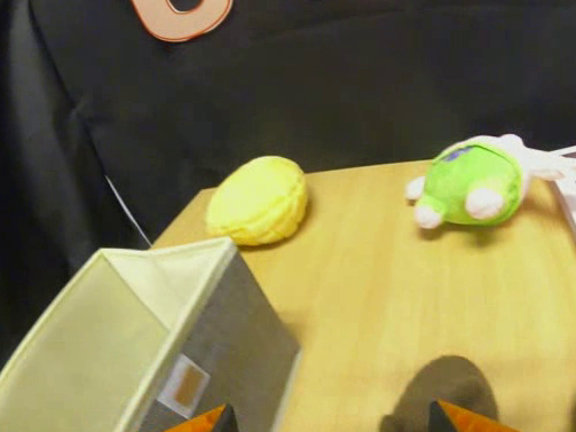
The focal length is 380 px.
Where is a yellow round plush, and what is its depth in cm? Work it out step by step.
Location: (258, 198)
Endpoints: (207, 202), (308, 202)
Apparent size = 308 - 207 = 101 px
Actual size ≈ 15.0 cm
Distance = focal length × actual size / apparent size = 380 × 15.0 / 101 = 56.4 cm
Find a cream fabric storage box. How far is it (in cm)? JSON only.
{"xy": [127, 345], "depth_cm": 36.9}
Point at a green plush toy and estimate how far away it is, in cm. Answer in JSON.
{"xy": [476, 185], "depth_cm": 38.2}
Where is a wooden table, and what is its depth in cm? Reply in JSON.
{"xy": [482, 308], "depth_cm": 36.6}
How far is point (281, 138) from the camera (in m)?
0.78
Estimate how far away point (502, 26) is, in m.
0.48
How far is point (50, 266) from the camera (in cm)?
77.2
